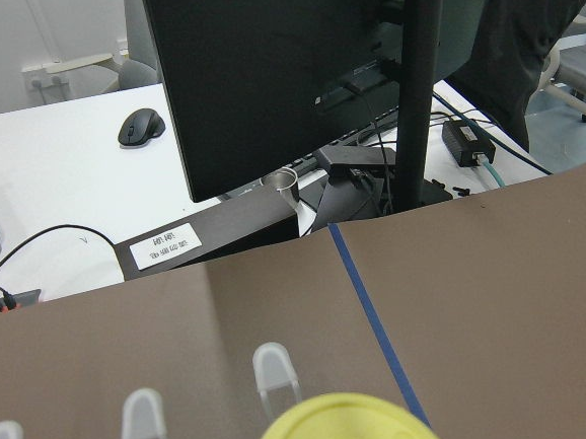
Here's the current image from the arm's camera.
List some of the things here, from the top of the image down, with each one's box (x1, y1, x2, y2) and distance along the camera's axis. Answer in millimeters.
- black computer mouse: [118, 108, 165, 146], 889 mm
- black power adapter: [442, 121, 496, 167], 766 mm
- metal cup: [260, 167, 299, 209], 719 mm

